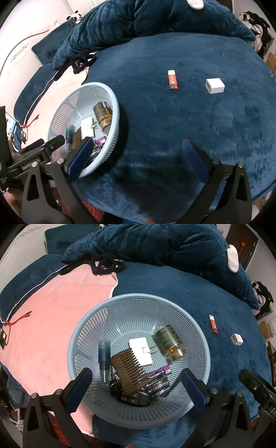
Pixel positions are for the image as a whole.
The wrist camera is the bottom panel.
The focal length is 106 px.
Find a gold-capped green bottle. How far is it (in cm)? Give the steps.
Position in the image: (170, 343)
Opposite edges: (161, 348), (178, 336)
Size in pixels = √((178 − 161)² + (348 − 336)²) = 21 px
Actual size ≈ 4.4 cm
Distance from the camera = focal length × actual size / size in pixels = 106 × 4.4 / 21 = 22.2 cm
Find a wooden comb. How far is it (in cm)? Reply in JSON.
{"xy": [131, 370], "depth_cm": 19.1}
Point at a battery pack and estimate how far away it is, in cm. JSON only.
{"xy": [159, 383], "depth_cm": 18.8}
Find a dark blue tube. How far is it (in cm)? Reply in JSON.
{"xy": [105, 360], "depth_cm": 20.0}
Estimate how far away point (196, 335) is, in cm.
19.6
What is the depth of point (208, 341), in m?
0.268
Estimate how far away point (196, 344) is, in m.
0.195
